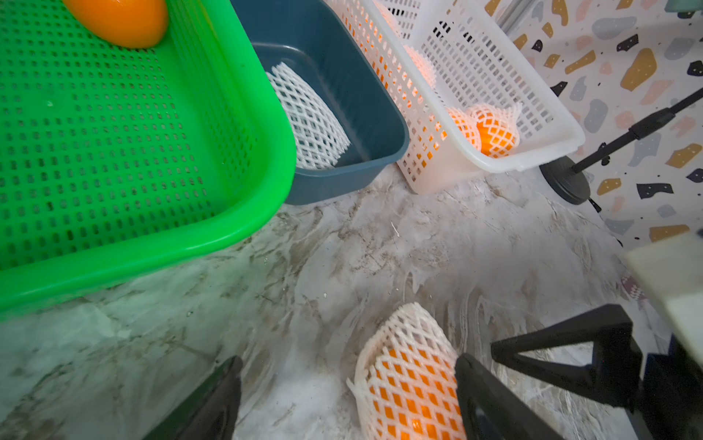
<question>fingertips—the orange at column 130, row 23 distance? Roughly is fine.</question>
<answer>31cm</answer>
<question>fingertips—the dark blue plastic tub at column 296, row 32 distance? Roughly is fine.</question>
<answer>36cm</answer>
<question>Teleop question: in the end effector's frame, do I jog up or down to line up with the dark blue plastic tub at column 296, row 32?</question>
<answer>up</answer>
